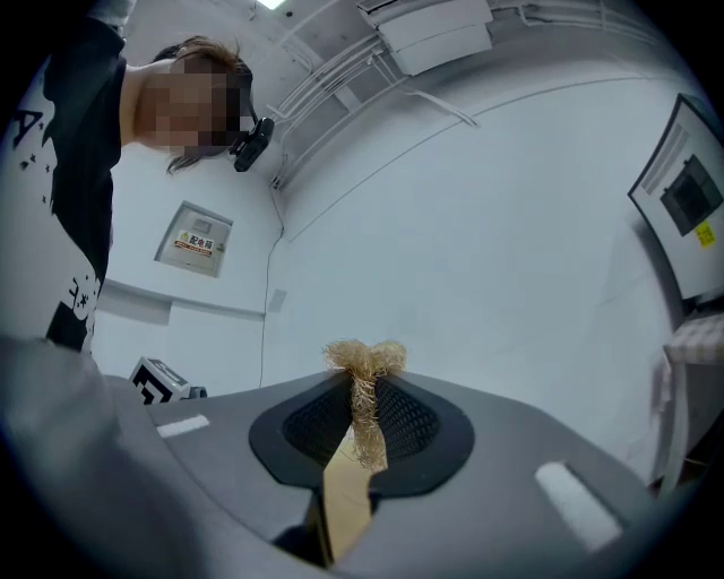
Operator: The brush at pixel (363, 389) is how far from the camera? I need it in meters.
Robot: 0.095
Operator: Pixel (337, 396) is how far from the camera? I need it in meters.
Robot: 0.080
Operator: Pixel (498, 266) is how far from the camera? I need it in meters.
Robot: 0.514
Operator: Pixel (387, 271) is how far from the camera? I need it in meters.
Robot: 0.786
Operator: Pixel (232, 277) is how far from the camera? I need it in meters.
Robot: 1.074
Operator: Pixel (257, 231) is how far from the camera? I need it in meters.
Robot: 1.377
